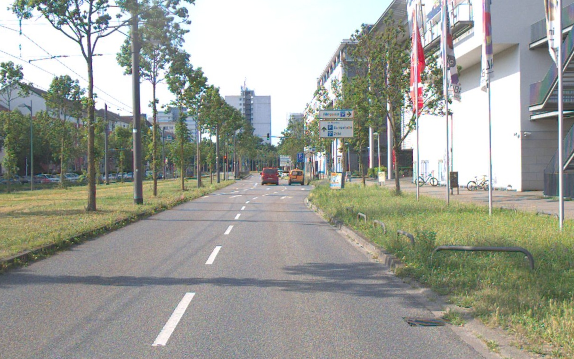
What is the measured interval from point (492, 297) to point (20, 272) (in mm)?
6963

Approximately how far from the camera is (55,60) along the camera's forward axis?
2969cm

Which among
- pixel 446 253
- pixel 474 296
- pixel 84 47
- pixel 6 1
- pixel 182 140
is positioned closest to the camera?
pixel 474 296

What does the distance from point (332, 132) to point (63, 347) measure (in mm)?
37984

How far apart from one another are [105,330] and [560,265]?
6.70 meters

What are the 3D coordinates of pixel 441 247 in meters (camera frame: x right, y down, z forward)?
(2.82, 1.17, 13.87)

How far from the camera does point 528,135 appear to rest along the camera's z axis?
1762 inches

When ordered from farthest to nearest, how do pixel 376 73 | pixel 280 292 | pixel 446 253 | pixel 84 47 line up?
1. pixel 376 73
2. pixel 84 47
3. pixel 446 253
4. pixel 280 292

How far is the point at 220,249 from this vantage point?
1514cm

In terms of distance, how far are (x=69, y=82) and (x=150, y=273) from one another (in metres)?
53.7

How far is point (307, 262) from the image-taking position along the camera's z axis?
43.6ft

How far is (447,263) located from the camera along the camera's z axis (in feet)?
37.3

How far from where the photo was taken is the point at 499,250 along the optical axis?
36.0 ft

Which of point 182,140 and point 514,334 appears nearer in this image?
point 514,334

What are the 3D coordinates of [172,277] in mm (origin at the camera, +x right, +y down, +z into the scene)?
(-1663, 1353, 11082)

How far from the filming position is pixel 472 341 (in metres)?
7.15

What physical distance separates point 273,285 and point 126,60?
27.7 metres

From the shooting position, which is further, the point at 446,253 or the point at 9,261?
the point at 446,253

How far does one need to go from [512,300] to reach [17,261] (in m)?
7.64

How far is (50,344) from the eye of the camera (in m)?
6.75

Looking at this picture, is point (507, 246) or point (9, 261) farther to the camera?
point (507, 246)

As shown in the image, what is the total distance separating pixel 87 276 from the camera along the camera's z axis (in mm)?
11156

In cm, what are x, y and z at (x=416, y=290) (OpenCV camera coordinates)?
(172, 141, 1013)
